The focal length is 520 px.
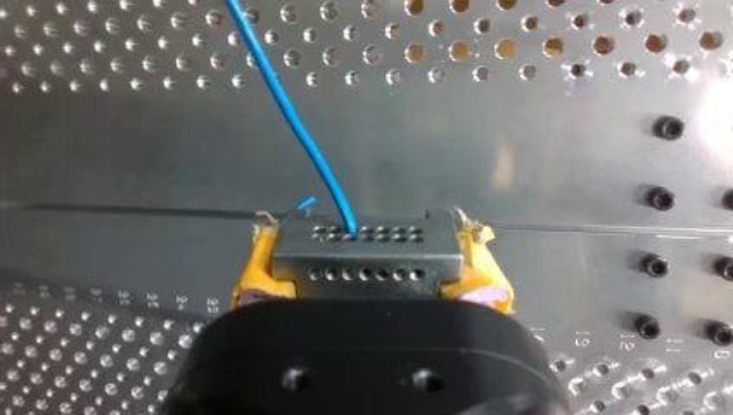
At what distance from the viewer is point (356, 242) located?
0.409ft

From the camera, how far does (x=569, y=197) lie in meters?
0.248

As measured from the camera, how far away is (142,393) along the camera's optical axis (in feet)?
1.136

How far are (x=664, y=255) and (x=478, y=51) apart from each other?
0.421ft

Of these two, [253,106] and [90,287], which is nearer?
[253,106]

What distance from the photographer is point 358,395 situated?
2.89 inches

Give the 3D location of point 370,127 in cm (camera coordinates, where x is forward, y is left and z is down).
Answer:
(26.4, -0.1, -4.8)

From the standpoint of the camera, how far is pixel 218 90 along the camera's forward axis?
10.99 inches

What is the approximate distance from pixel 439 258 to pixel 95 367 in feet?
1.041

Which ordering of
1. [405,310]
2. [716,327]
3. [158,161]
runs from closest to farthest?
[405,310], [716,327], [158,161]

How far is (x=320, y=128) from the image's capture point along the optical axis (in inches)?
10.65

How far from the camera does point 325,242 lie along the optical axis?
0.125 meters

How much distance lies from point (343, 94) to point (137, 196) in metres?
0.141

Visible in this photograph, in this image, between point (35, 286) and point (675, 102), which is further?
point (35, 286)

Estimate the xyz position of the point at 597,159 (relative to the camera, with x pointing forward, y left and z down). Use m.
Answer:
(0.240, -0.105, -0.029)

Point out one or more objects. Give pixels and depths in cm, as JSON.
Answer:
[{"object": "grey rectangular pin-holed connector", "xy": [363, 251], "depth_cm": 12.1}]

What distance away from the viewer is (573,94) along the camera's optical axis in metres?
0.236

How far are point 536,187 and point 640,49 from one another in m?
0.073
